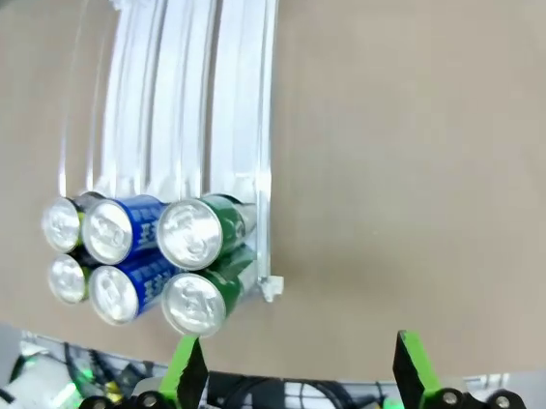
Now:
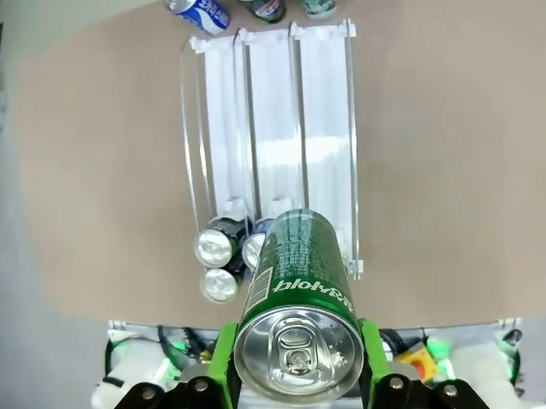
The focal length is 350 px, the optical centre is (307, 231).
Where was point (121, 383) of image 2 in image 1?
[11, 399]
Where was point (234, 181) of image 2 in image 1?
[125, 155]
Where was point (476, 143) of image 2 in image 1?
[451, 118]
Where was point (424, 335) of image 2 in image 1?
[381, 394]
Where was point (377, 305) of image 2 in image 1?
[302, 344]
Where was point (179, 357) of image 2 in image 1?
[85, 384]
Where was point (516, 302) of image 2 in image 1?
[507, 351]
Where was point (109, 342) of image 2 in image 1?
[20, 356]
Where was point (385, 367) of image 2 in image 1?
on the gripper
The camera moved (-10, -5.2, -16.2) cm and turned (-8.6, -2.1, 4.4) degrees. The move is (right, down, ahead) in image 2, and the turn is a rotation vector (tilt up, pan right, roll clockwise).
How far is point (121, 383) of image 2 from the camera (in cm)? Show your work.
In image 1: (11, 399)
Lens distortion: too large to triangulate
Estimated depth ≈ 65.5 cm
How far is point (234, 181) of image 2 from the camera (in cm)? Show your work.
In image 1: (125, 155)
Lens distortion: too large to triangulate
Estimated depth ≈ 52.9 cm
